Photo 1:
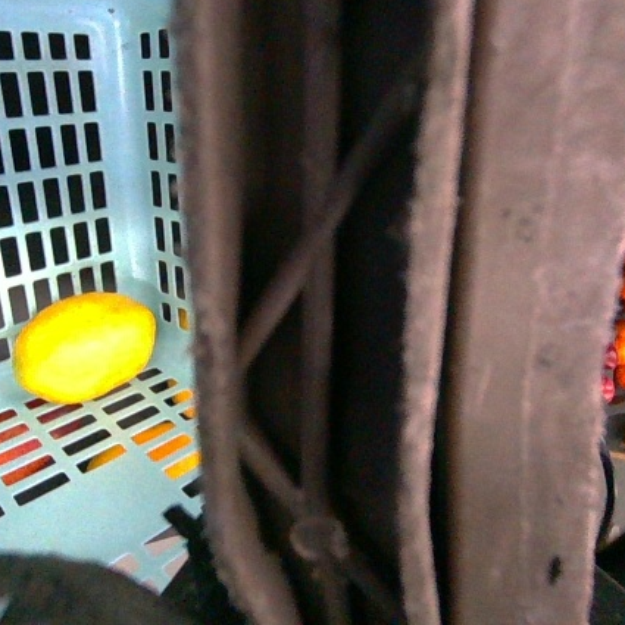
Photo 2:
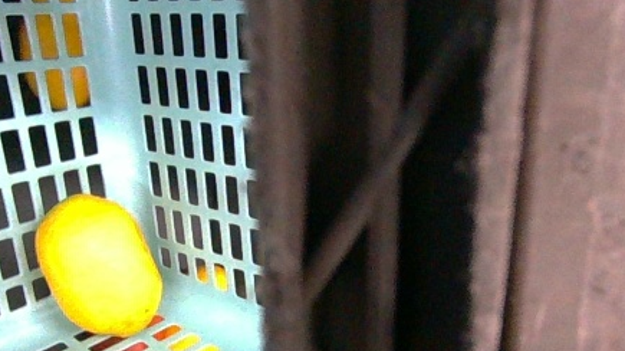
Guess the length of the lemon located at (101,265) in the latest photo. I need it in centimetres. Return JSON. {"answer_cm": 8.0}
